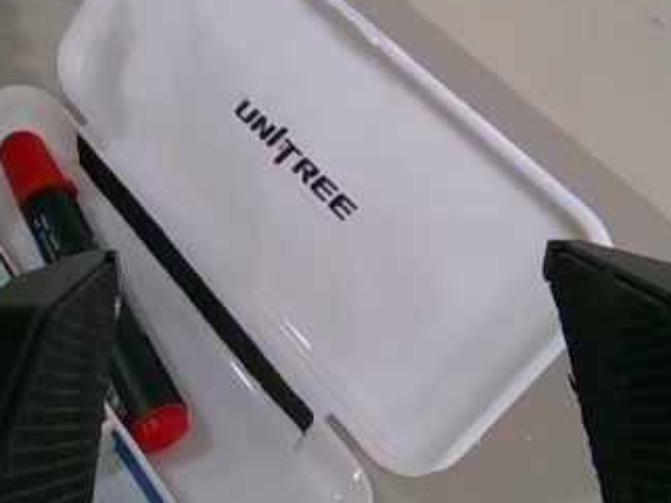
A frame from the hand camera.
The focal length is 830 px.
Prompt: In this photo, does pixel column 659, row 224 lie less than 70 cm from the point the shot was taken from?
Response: Yep.

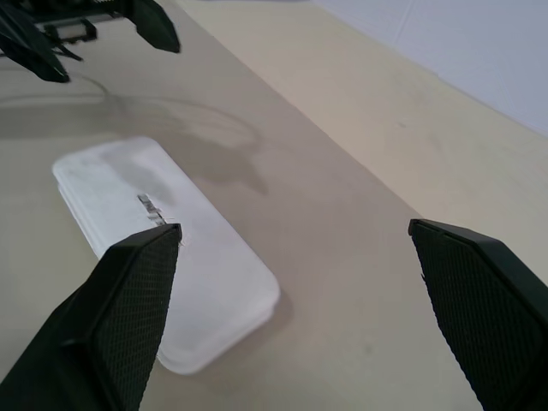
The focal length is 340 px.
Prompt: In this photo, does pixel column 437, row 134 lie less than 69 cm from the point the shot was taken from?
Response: Yep.

